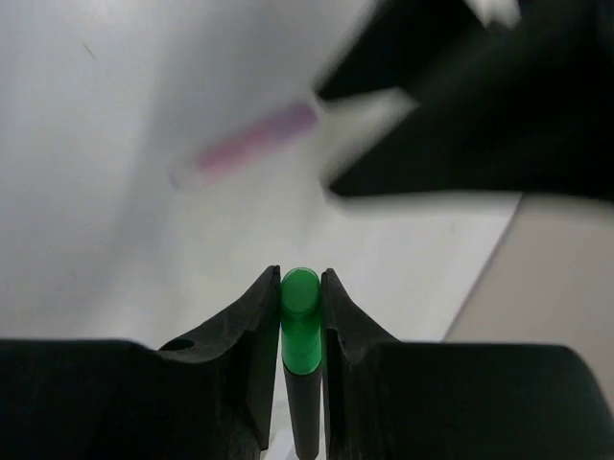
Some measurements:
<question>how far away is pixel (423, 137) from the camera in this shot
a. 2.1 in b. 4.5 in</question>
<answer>b</answer>
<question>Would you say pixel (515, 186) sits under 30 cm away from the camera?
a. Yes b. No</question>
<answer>a</answer>
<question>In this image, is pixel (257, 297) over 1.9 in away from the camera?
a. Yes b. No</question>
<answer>a</answer>
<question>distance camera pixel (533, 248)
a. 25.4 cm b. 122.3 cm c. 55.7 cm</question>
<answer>c</answer>
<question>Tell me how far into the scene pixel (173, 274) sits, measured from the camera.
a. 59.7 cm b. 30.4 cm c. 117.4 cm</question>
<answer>b</answer>
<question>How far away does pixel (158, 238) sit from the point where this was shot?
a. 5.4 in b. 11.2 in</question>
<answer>b</answer>
